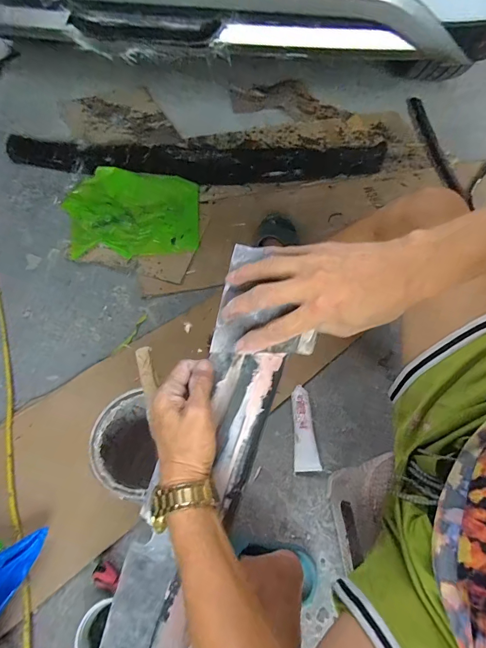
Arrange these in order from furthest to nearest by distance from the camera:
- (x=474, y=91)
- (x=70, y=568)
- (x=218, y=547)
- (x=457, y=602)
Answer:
(x=474, y=91), (x=70, y=568), (x=457, y=602), (x=218, y=547)

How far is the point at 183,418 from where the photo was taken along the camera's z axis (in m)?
0.32

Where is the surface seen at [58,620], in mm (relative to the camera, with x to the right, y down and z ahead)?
(-303, 486, 594)

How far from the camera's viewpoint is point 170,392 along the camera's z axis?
1.090 ft

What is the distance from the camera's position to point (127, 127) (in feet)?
4.10

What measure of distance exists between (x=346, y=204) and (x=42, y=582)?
43.76 inches

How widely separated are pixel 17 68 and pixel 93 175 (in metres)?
0.90

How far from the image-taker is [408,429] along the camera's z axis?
515 millimetres

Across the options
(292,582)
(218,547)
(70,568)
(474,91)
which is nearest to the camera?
(218,547)

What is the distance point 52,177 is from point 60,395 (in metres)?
0.72

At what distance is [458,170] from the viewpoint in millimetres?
1157

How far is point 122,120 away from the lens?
126.8cm

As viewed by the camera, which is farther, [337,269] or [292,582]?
[292,582]

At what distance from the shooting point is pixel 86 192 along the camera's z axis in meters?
1.03

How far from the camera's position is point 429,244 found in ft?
0.94

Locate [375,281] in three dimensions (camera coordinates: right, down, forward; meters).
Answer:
(0.102, -0.033, 0.279)

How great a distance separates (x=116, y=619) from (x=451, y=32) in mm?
1062

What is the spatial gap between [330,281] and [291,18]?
660mm

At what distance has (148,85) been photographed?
1.40m

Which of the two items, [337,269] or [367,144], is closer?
[337,269]

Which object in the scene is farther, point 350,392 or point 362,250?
point 350,392

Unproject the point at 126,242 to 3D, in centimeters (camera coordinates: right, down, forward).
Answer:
(-31.0, -21.7, 96.6)

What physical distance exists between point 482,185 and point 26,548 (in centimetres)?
147.5
